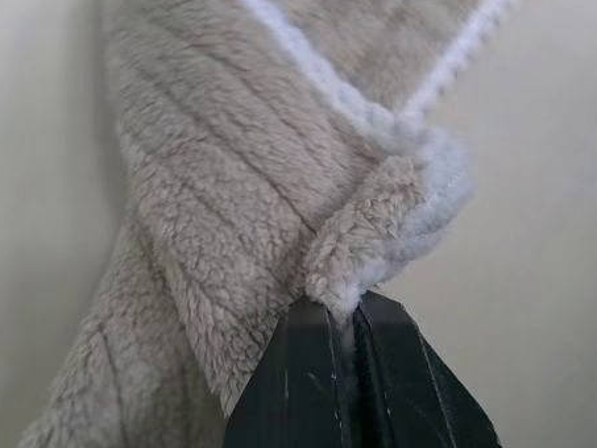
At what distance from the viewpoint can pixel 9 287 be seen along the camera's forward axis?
0.123 metres

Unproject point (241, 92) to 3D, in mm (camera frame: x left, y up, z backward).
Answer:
(11, 27, -108)

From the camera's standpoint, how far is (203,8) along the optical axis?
0.387 feet

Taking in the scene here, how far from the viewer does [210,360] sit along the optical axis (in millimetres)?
88

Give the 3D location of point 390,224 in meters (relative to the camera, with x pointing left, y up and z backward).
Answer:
(-0.015, 0.000, -0.088)

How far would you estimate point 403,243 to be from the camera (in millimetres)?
89

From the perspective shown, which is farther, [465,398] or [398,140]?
[398,140]

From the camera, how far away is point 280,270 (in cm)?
9.4

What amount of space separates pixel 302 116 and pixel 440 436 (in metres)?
0.069

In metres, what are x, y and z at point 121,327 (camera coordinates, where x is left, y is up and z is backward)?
(0.033, -0.019, -0.095)

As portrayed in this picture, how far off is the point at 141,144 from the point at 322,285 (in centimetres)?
5.3

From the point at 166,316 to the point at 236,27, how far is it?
65 millimetres

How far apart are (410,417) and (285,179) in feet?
0.171

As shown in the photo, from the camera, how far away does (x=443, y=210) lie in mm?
96

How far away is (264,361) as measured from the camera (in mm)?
70

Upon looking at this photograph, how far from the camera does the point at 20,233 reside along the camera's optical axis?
13.1 cm

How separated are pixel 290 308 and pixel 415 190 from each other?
0.031m

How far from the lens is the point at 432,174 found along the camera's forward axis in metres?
0.095

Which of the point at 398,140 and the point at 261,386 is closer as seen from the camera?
the point at 261,386

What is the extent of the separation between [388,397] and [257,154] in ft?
0.181
